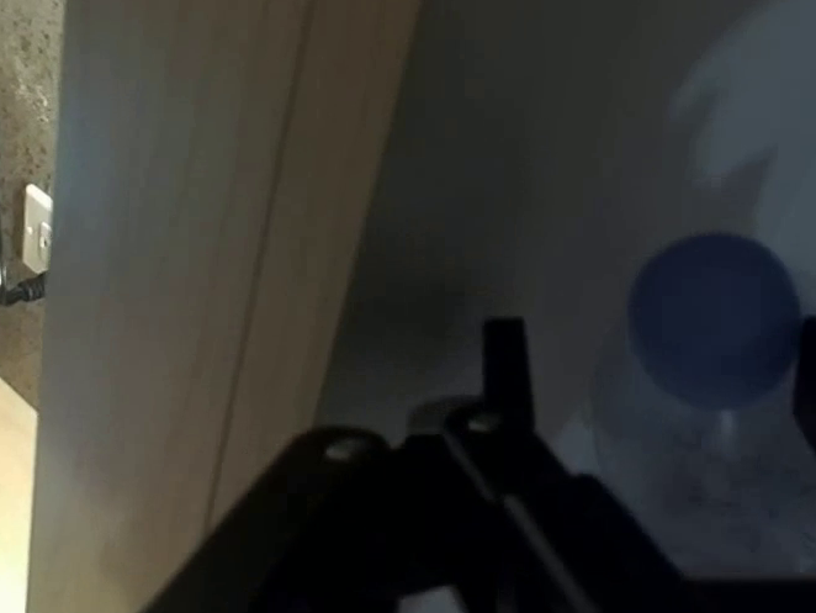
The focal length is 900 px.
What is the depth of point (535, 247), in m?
0.168
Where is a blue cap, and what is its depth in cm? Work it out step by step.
Position in the image: (715, 302)
Opposite edges: (629, 321), (800, 321)
Size in the image = 800 - 629 = 171 px
Physical size: about 3.1 cm
Depth = focal length * physical size / size in the image = 900 * 3.1 / 171 = 16.3 cm
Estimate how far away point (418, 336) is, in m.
0.147
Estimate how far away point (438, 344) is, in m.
0.154
